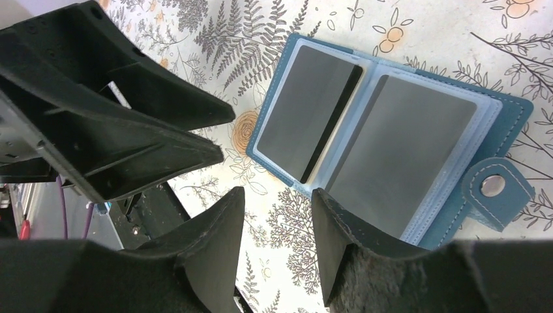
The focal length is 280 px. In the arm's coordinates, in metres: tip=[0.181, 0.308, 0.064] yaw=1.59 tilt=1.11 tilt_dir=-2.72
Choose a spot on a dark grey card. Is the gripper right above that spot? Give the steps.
Dark grey card: at (415, 119)
Where the gripper would land: (331, 192)
Error right in the picture ≈ 0.058 m
Error up in the picture ≈ 0.041 m
Picture right, in the arm's axes = (cos(yaw), sin(yaw)) = (cos(1.59), sin(1.59)) = (-0.019, 1.000)
Picture up, in the arm's axes = (-sin(yaw), cos(yaw)) = (-1.000, -0.019)
Move = error right · picture right + error up · picture up = 0.058 · (-0.019, 1.000) + 0.041 · (-1.000, -0.019) = (-0.042, 0.057) m
Target = tip + move = (0.181, 0.308) + (-0.042, 0.057) = (0.139, 0.365) m
Length of the move = √((-0.042)² + 0.057²) = 0.071 m
Lined up (within 0.02 m)? 0.071 ≥ 0.02, so no
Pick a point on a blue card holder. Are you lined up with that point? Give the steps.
Blue card holder: at (434, 223)
Where the gripper would land: (331, 192)
Error right in the picture ≈ 0.064 m
Error up in the picture ≈ -0.016 m
Picture right, in the arm's axes = (cos(yaw), sin(yaw)) = (cos(1.59), sin(1.59)) = (-0.019, 1.000)
Picture up, in the arm's axes = (-sin(yaw), cos(yaw)) = (-1.000, -0.019)
Move = error right · picture right + error up · picture up = 0.064 · (-0.019, 1.000) + (-0.016) · (-1.000, -0.019) = (0.015, 0.064) m
Target = tip + move = (0.181, 0.308) + (0.015, 0.064) = (0.196, 0.372) m
Length of the move = √(0.015² + 0.064²) = 0.066 m
Lined up (within 0.02 m)? 0.066 ≥ 0.02, so no
